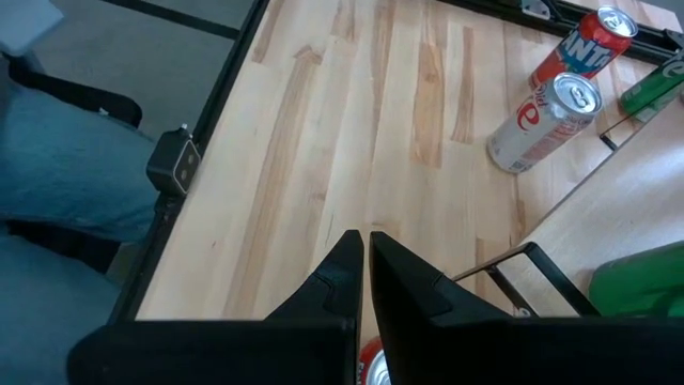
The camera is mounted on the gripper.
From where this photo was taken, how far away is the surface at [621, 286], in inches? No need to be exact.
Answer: 8
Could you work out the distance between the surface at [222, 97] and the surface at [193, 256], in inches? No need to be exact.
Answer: 8
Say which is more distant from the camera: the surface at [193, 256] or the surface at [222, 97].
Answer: surface at [222, 97]
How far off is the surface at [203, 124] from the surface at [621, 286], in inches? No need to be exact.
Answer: 16
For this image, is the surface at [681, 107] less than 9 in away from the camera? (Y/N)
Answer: N.
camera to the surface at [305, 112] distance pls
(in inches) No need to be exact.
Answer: 17
